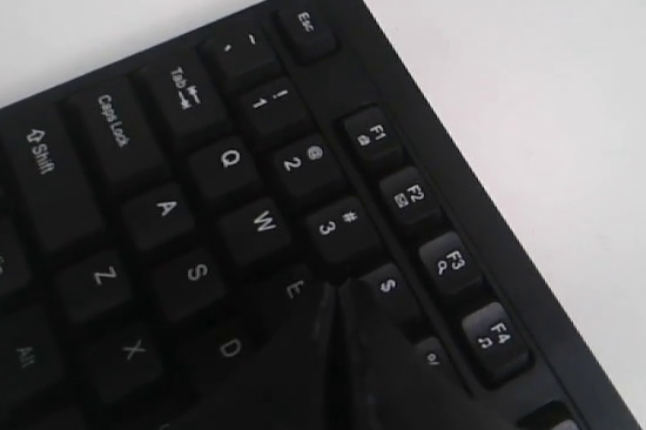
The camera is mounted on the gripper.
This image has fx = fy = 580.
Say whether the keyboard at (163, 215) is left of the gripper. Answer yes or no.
yes

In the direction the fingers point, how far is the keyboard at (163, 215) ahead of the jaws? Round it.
about 0.03 meters

